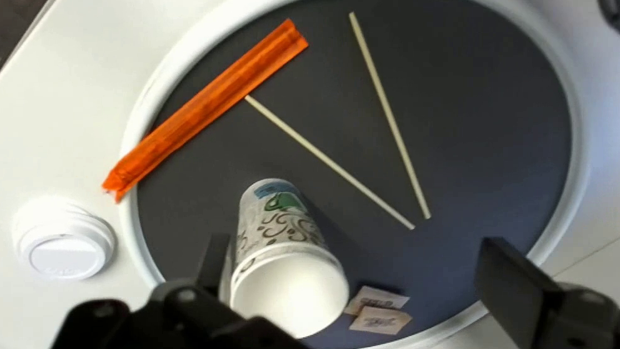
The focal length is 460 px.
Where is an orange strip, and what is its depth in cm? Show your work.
Location: (280, 46)
Opposite edges: (106, 189), (298, 32)
Apparent size = √((298 − 106)² + (189 − 32)²) = 248 px
Actual size ≈ 20.5 cm
Distance = focal length × actual size ÷ apparent size = 460 × 20.5 ÷ 248 = 38.0 cm
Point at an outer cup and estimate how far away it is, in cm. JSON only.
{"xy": [289, 287], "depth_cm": 31.1}
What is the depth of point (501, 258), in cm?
14.3
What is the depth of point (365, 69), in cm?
37.2
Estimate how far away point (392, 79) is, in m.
0.378
